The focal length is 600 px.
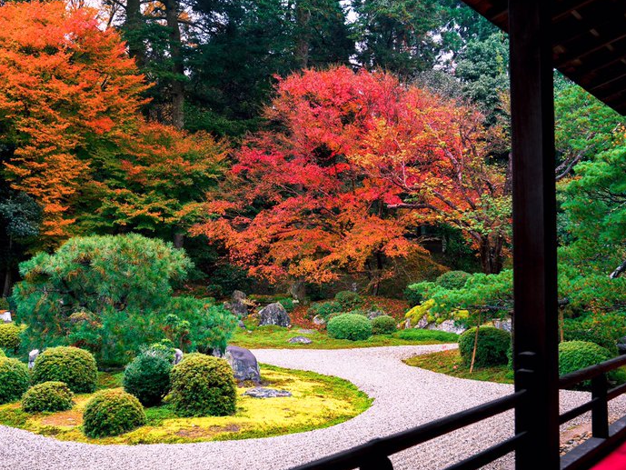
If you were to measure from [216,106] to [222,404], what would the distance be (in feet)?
46.7

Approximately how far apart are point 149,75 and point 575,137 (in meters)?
12.1

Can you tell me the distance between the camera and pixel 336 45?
20.3 metres

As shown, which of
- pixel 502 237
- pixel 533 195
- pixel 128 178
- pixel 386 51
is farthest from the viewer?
pixel 386 51

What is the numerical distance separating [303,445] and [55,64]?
1176 centimetres

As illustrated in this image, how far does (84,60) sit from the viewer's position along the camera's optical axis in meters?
15.2

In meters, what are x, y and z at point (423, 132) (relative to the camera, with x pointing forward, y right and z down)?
(12.82, 2.36, -2.18)

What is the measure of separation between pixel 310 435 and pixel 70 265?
462 cm

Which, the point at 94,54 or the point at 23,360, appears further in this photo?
the point at 94,54

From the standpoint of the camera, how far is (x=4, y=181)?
1522cm

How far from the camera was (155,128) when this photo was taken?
52.8 ft

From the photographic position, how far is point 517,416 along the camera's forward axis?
109 inches

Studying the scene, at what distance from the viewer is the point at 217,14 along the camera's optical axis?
2005cm

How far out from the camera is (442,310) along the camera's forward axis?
893 cm

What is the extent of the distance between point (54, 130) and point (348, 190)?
7301 millimetres

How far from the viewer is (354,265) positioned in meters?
16.4

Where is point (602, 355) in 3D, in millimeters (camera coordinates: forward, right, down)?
(7988, 3816, 1589)

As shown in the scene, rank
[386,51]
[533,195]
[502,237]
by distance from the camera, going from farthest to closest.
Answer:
[386,51]
[502,237]
[533,195]

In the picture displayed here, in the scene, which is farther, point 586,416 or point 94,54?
point 94,54

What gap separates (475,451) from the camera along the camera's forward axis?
5365mm

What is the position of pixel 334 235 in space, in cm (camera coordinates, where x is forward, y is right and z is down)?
(1540, 56, 2)

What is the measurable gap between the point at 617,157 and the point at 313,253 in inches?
359

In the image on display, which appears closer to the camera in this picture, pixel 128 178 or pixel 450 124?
pixel 450 124
